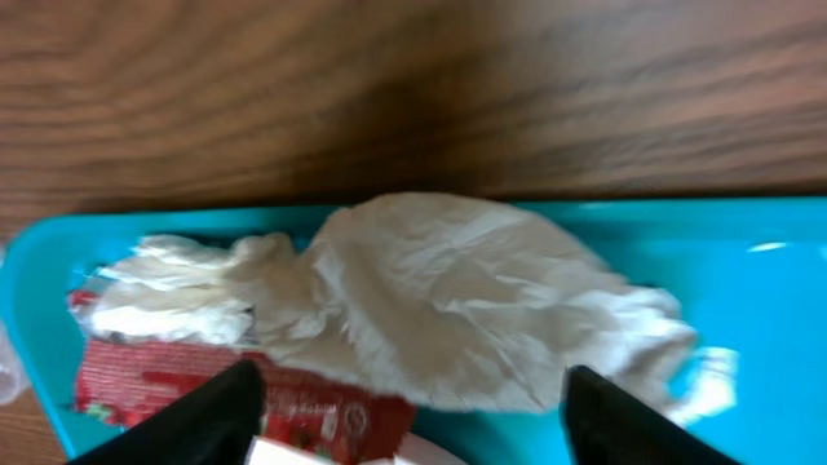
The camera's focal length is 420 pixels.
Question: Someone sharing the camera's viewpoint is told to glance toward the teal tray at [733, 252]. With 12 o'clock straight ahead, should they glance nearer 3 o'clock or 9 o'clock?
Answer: 3 o'clock

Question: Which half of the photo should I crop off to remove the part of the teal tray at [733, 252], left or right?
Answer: right

